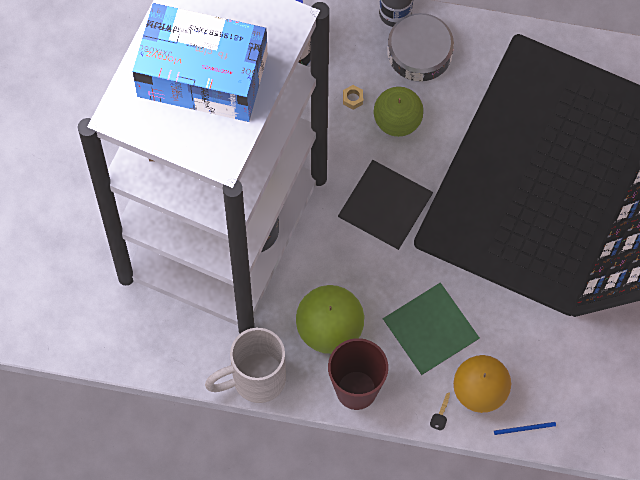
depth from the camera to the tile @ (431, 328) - 264 centimeters
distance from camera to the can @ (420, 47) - 274 centimeters
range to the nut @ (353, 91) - 275 centimeters
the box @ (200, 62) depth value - 216 centimeters
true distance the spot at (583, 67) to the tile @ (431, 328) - 41 centimeters
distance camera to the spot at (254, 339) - 257 centimeters
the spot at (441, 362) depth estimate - 263 centimeters
